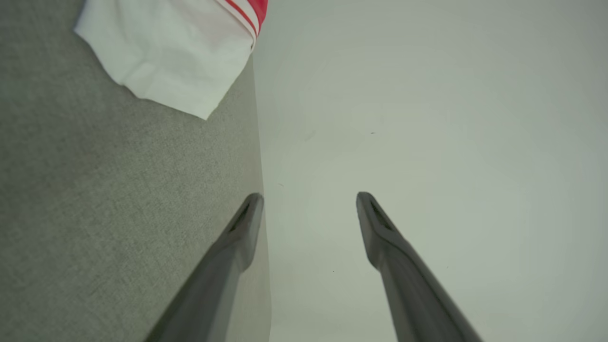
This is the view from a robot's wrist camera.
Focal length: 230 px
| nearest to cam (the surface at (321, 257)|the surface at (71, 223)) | surface at (71, 223) |
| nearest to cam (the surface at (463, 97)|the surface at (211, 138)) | surface at (211, 138) |
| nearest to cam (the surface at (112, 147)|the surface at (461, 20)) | surface at (112, 147) |
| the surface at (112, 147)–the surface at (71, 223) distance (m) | 0.038 |
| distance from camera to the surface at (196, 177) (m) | 0.188 |
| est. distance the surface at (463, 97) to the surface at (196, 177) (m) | 0.581 |
